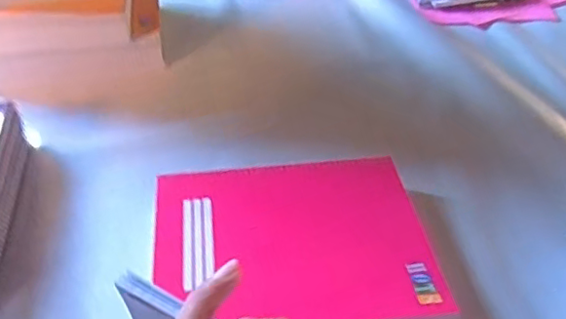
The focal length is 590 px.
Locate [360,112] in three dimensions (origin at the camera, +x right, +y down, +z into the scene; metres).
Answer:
(0.100, -0.061, 0.775)

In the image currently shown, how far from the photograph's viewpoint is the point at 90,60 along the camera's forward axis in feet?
2.56

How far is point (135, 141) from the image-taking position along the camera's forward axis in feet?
2.41

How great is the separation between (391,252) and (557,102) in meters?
0.37

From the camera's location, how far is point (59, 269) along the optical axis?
1.850 ft

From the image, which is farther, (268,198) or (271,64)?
(271,64)

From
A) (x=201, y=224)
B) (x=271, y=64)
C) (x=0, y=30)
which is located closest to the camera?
(x=201, y=224)

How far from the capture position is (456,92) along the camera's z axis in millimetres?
782

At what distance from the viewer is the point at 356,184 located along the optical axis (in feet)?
1.97

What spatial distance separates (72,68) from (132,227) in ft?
0.95

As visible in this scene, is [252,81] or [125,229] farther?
[252,81]

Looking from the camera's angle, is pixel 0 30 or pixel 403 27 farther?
pixel 403 27

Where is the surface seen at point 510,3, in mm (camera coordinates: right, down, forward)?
(365, -251, 966)

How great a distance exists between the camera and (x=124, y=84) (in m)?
0.80

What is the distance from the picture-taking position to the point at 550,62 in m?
0.84

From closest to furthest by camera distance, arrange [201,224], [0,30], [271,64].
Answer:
[201,224] → [0,30] → [271,64]

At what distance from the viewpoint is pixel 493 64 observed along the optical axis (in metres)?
0.83

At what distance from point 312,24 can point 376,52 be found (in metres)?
0.14

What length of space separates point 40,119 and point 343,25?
1.546 ft

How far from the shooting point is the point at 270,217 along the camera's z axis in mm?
577

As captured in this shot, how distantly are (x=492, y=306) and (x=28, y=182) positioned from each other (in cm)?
49.3

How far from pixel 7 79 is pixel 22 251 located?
0.952ft

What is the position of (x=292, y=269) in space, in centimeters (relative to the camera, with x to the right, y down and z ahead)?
(0.8, 9.9, 53.7)
